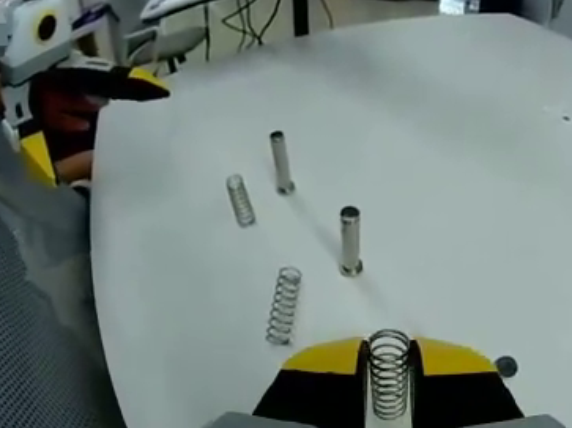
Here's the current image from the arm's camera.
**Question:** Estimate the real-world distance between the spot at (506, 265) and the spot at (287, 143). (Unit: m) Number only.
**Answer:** 0.244

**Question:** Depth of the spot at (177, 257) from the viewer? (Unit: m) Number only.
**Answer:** 0.264

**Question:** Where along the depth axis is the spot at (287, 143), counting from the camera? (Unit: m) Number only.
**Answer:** 0.351

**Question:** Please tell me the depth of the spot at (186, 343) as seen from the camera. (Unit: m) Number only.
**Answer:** 0.211

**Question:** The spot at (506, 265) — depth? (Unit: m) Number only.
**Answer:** 0.209

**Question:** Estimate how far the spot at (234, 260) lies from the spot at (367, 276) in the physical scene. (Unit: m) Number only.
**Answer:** 0.102

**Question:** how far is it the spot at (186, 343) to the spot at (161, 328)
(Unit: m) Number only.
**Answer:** 0.025

